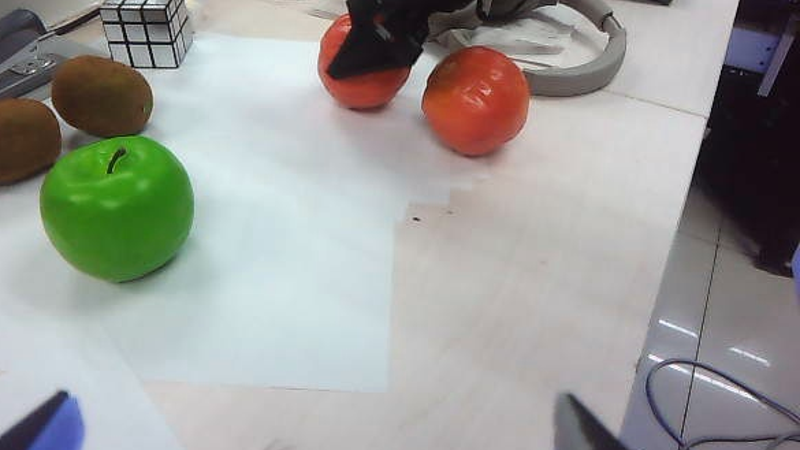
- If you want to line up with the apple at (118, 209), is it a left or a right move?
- Left, as far as I can tell.
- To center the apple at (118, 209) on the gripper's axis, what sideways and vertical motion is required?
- Move 0.127 m to the left and 0.106 m down.
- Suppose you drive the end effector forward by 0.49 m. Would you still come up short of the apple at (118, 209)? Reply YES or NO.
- NO.
